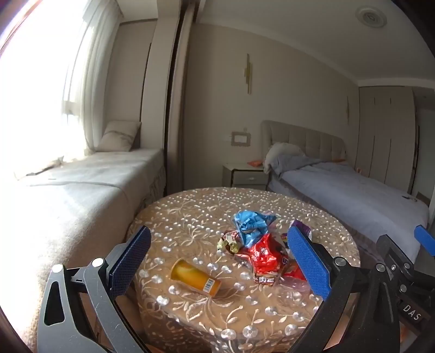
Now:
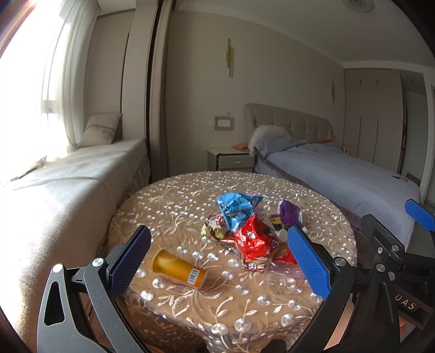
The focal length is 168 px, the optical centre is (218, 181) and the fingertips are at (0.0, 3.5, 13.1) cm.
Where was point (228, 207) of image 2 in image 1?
[244, 224]
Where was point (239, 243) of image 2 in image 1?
[252, 258]
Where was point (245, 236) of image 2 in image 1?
[259, 252]
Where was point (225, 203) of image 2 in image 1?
[242, 221]
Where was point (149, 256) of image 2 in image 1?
[166, 264]
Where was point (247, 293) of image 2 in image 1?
[256, 303]
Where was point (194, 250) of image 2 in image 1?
[209, 262]
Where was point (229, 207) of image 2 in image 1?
[246, 225]
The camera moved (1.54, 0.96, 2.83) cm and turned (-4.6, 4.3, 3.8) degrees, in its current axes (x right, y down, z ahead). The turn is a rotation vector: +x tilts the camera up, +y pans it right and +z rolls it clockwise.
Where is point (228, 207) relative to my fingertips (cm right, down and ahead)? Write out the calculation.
Match in image 1: (244, 224)
Lens distortion: small
With the camera's turn undone = (244, 224) rotated by (4.6, -4.3, -3.8) degrees = (233, 208)
Disparity in x = 233 - 228 = 5 px, too small to triangulate
Depth: about 34.5 cm
Right of the camera = (x - centre x) * depth / focal length = (228 - 218) * 34.5 / 168 = 2.1 cm
Down from the camera = (y - centre y) * depth / focal length = (207 - 181) * 34.5 / 168 = 5.3 cm
Offset = (right, down, depth) - fingertips = (2.1, 5.3, 34.5) - (0.0, 3.5, 13.1) = (2.1, 1.8, 21.4) cm
Would closing now pinch that exact spot? no
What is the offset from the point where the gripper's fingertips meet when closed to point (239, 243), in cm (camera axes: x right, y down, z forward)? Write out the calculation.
Match in image 1: (252, 258)
Lens distortion: small
With the camera's turn undone = (252, 258) rotated by (4.6, -4.3, -3.8) degrees = (243, 239)
Disparity in x = 243 - 239 = 4 px, too small to triangulate
Depth: about 28.2 cm
Right of the camera: about 3.7 cm
Down from the camera: about 11.0 cm
Offset = (right, down, depth) - fingertips = (3.7, 11.0, 28.2) - (0.0, 3.5, 13.1) = (3.7, 7.5, 15.1) cm
Would closing now pinch that exact spot? no
